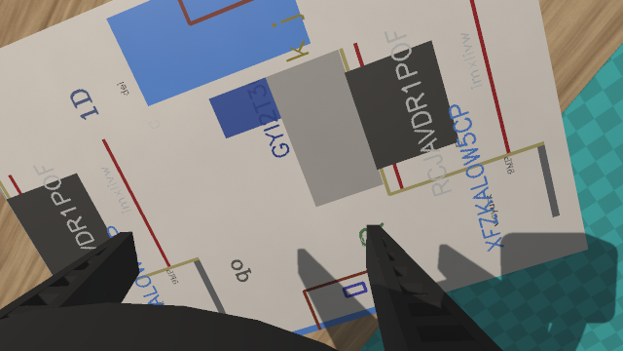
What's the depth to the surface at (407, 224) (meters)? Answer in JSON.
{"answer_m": 0.241}
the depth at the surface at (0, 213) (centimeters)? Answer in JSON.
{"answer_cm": 24.4}
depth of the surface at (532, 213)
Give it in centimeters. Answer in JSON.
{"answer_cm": 23.8}
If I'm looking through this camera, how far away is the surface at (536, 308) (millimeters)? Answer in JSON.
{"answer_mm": 257}
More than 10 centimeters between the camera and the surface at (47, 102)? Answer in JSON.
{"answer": true}
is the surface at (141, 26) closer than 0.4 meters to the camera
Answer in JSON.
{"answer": true}
